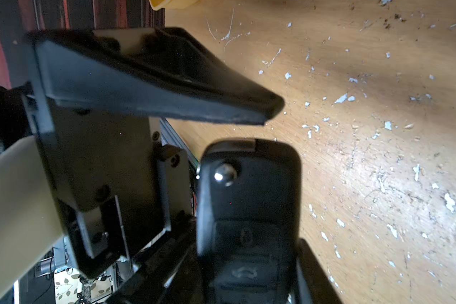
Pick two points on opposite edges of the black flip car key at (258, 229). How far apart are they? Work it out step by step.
Actual size ≈ 3.2 cm
Edges: (196, 226), (298, 232)
Apparent size = √((298 - 196)² + (232 - 226)²) = 102 px
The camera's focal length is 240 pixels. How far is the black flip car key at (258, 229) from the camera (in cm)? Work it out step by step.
Distance = focal length · actual size / apparent size = 240 · 3.2 / 102 = 7.5 cm
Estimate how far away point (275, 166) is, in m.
0.070
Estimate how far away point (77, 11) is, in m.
0.578
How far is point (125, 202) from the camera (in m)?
0.127
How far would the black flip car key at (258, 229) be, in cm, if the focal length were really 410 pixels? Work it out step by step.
Distance = focal length · actual size / apparent size = 410 · 3.2 / 102 = 12.9 cm
